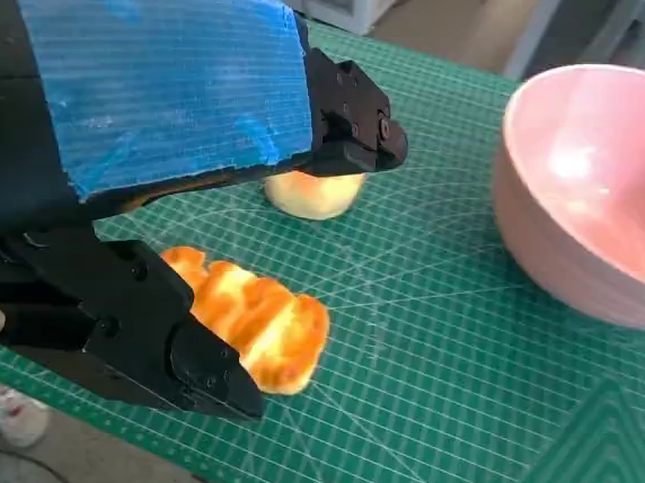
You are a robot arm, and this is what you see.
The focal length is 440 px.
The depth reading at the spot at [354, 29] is 67.0 inches.
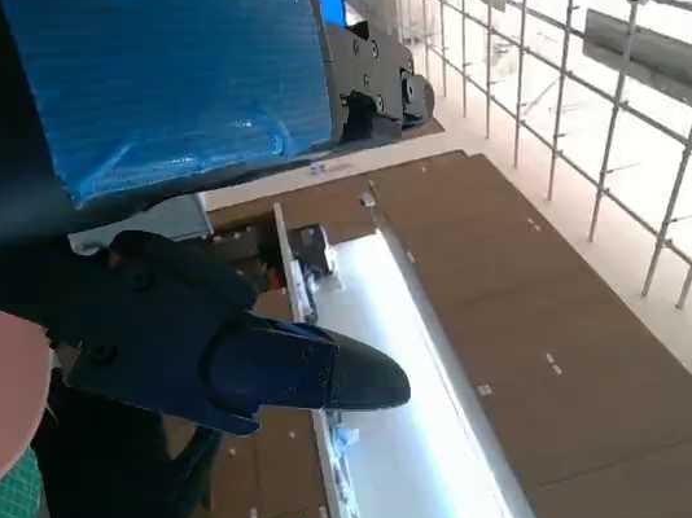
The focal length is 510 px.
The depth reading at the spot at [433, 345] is 94.4 inches.
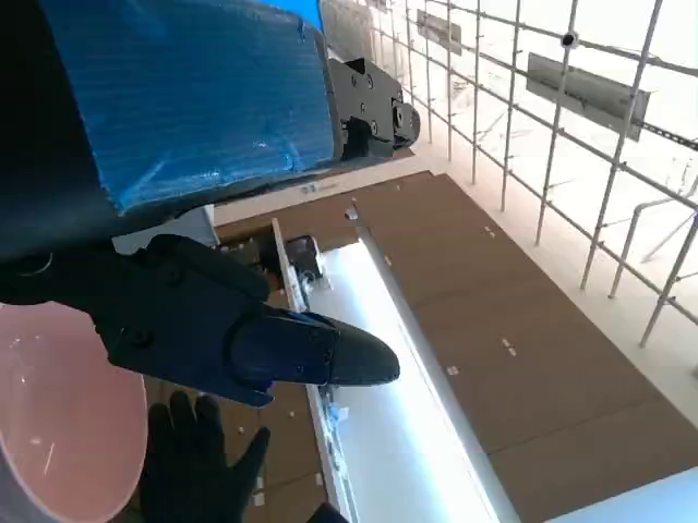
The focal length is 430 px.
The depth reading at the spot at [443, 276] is 102.9 inches.
